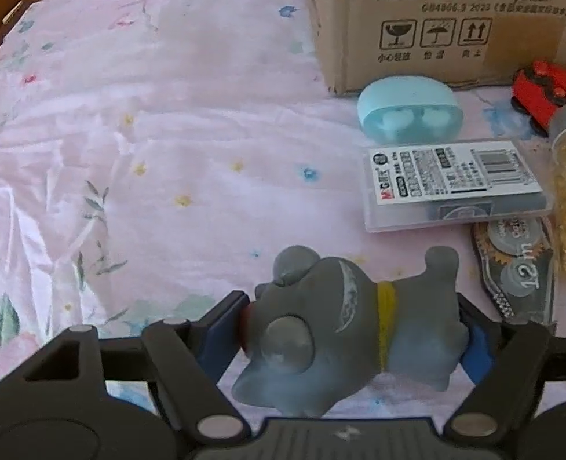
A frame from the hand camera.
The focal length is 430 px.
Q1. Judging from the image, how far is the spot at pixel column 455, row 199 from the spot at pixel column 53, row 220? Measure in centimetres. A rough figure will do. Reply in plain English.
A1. approx 20 cm

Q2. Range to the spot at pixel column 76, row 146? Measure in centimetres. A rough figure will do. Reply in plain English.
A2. That's 24 cm.

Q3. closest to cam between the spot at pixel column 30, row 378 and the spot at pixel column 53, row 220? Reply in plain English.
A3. The spot at pixel column 30, row 378 is nearer.

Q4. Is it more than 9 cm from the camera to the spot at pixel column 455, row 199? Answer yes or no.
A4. Yes

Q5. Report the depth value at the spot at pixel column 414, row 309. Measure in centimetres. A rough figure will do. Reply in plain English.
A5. 12 cm from the camera.

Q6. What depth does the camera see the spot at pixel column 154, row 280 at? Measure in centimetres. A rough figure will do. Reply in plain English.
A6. Roughly 19 cm from the viewpoint.

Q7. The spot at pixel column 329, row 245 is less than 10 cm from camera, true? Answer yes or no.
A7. No

